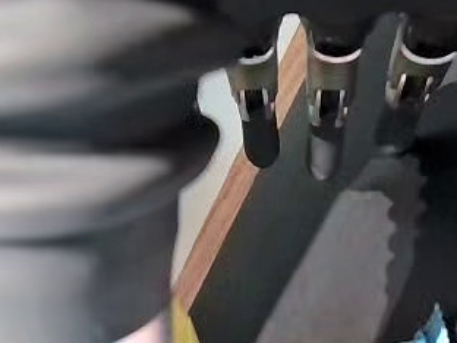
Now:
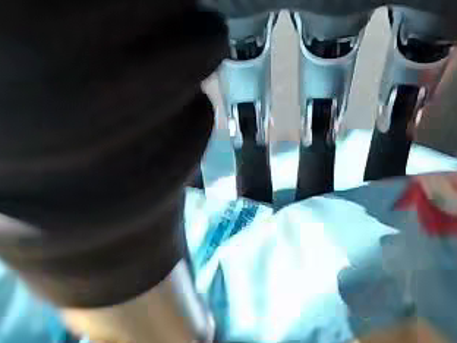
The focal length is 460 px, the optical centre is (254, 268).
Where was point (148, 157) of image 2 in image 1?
on the gripper
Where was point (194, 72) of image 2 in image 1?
on the gripper
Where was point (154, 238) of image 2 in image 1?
on the gripper
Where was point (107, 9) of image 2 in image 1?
on the gripper
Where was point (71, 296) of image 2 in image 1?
on the gripper
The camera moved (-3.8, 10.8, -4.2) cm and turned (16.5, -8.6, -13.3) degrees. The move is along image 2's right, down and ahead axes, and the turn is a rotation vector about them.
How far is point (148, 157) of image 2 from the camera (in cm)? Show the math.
In image 1: it moves with the camera, so can't triangulate
Depth by eye ≈ 6.0 cm
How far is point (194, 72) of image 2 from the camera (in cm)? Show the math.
In image 1: it moves with the camera, so can't triangulate
Depth by eye ≈ 5.8 cm
